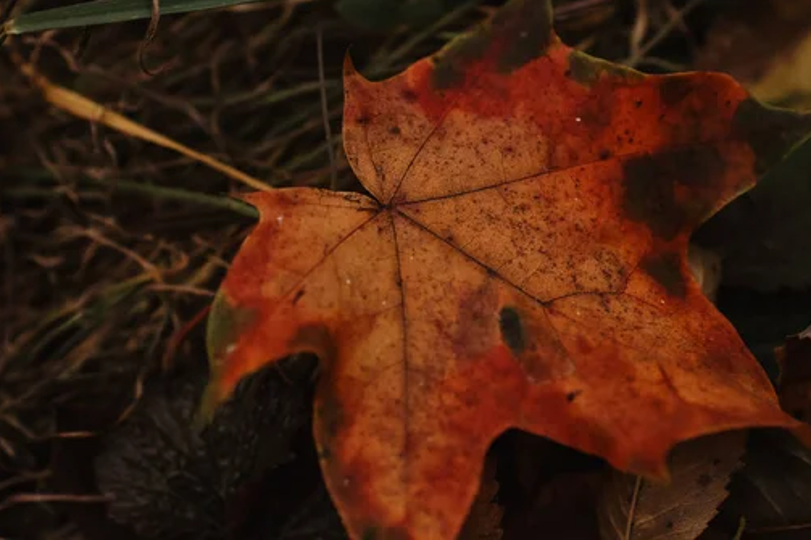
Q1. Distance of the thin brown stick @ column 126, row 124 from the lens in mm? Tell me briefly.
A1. Close to 239 millimeters.

